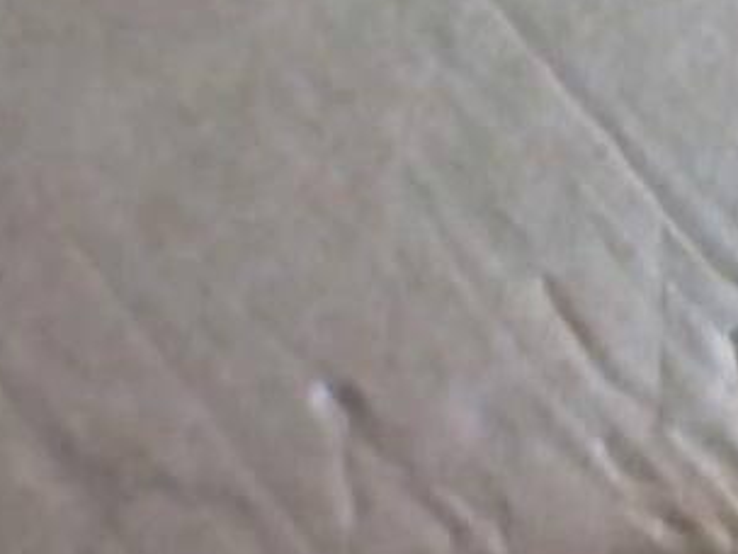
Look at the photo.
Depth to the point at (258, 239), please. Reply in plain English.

Roughly 12.0 cm.

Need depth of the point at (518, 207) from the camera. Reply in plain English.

I'd estimate 12.3 cm.

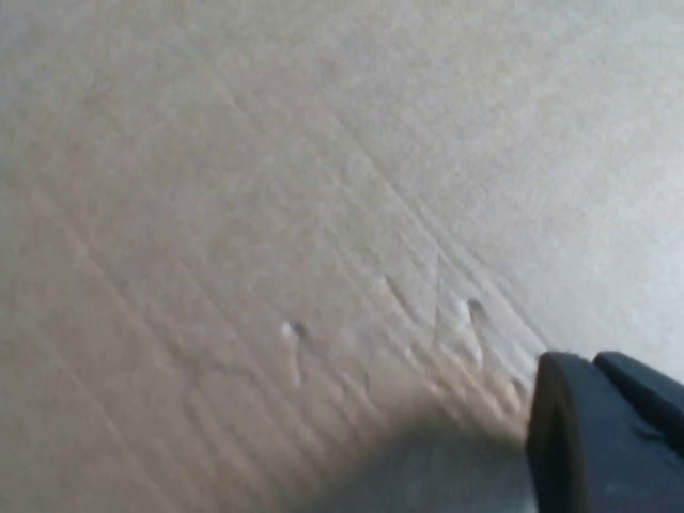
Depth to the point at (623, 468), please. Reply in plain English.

Roughly 7.9 cm.

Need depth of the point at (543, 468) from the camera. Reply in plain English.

I'd estimate 10.8 cm.

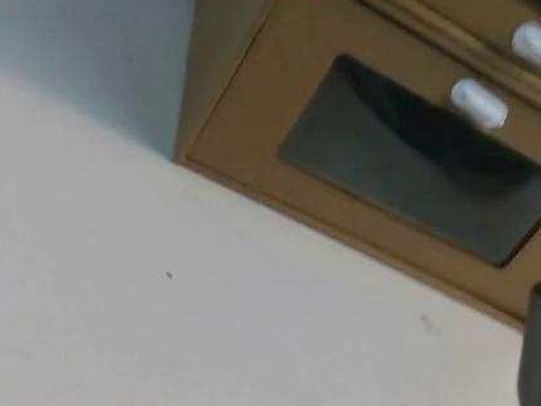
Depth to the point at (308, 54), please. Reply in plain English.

Roughly 42.0 cm.

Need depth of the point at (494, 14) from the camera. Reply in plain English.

I'd estimate 41.6 cm.

